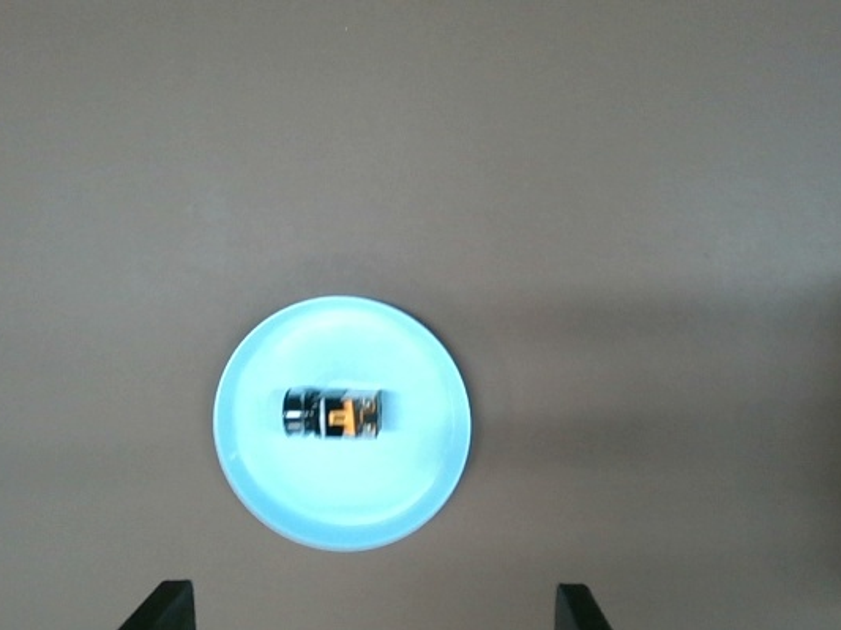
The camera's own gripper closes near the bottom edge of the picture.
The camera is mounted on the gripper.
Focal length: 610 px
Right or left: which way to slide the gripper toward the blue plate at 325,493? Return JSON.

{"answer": "left"}

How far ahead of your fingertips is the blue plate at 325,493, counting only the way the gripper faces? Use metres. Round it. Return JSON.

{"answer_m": 0.30}

